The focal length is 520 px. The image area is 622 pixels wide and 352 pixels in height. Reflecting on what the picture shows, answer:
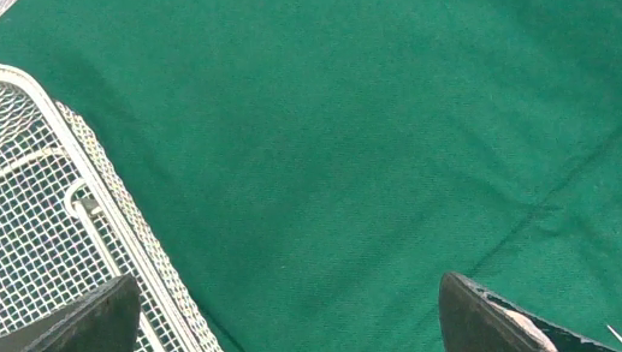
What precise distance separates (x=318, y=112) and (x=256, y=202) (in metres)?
0.062

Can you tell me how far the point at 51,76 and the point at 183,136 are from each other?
0.086 m

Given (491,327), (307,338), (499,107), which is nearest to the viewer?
(491,327)

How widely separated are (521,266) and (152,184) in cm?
21.0

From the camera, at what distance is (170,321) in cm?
21.3

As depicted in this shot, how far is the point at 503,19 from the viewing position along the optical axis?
309 mm

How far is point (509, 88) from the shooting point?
0.991 ft

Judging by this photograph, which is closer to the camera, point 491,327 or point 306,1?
point 491,327

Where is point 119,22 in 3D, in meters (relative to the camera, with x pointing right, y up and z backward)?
(-0.111, 0.089, -0.306)

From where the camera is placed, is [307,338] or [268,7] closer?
[307,338]

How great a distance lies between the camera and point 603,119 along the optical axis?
0.982ft

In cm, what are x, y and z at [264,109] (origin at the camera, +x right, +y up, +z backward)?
(-2.7, 3.7, -29.8)

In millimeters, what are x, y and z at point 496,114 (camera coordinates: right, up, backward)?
(104, 34, -300)

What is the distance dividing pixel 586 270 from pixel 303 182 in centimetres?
16.3

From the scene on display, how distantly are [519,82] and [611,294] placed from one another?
0.420 feet

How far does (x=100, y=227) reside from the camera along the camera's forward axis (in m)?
0.230

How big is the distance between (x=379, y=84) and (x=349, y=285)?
114 millimetres

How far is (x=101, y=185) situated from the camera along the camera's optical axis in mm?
224

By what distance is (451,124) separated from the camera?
0.298 metres

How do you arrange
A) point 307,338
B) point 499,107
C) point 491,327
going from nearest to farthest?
point 491,327 < point 307,338 < point 499,107

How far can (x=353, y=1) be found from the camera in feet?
1.016

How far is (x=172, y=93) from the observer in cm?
29.9
